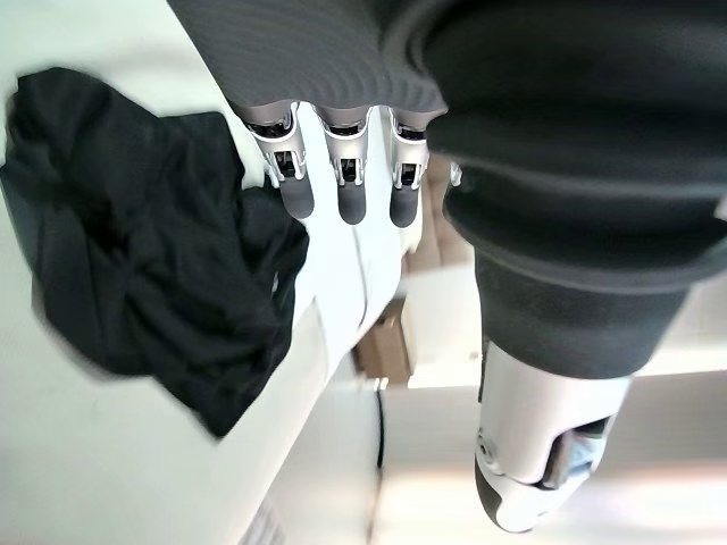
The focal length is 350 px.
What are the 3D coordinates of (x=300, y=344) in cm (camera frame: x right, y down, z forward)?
(-12.2, 8.9, 60.7)

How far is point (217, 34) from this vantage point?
0.211 feet

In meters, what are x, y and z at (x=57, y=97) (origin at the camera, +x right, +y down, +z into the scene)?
(-0.226, -0.141, 0.254)

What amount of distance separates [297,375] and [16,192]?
0.423 m

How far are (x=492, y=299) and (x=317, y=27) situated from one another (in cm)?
5.6

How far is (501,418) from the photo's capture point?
80 mm

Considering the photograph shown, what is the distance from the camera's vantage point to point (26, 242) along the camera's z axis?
25.3cm

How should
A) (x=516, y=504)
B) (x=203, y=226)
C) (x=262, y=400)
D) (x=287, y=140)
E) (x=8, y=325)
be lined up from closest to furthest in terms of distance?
(x=516, y=504) → (x=287, y=140) → (x=8, y=325) → (x=203, y=226) → (x=262, y=400)

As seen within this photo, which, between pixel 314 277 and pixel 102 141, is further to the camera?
pixel 314 277

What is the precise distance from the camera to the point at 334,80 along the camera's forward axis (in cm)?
7.1

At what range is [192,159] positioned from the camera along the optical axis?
0.363m

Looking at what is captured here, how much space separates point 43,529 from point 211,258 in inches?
10.08

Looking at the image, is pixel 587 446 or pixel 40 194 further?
pixel 40 194

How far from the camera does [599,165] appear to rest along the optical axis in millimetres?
44

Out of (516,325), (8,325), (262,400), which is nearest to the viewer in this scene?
(516,325)

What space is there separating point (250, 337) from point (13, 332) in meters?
0.201

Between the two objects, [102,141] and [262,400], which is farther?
[262,400]

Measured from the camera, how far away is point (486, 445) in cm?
8.8

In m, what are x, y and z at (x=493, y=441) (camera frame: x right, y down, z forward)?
(0.029, 0.036, 0.085)

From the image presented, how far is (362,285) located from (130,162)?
2.455ft

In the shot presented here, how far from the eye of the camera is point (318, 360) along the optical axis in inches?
27.04

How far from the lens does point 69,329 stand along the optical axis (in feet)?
0.897

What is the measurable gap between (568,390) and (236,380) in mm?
408
